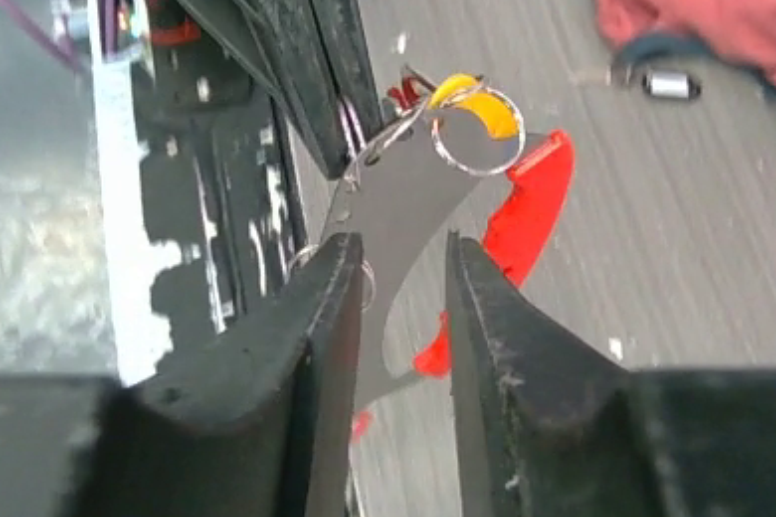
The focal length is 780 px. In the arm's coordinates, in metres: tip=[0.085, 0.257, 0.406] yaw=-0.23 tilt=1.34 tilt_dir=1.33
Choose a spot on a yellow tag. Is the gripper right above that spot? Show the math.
Yellow tag: at (488, 108)
Going straight down, the gripper lands at: (375, 459)
Offset right in the picture ≈ 0.021 m
Offset up in the picture ≈ 0.045 m
Picture right, in the arm's axes = (cos(yaw), sin(yaw)) = (cos(-0.23), sin(-0.23)) = (0.974, -0.228)
Picture up, in the arm's axes = (-sin(yaw), cos(yaw)) = (0.228, 0.974)
Move = offset right * picture right + offset up * picture up = 0.021 * (0.974, -0.228) + 0.045 * (0.228, 0.974) = (0.031, 0.039) m
Target = tip + move = (0.085, 0.257) + (0.031, 0.039) = (0.116, 0.296) m
Length of the move = sqrt(0.031^2 + 0.039^2) = 0.050 m
Lined up (within 0.02 m)? 0.050 >= 0.02, so no
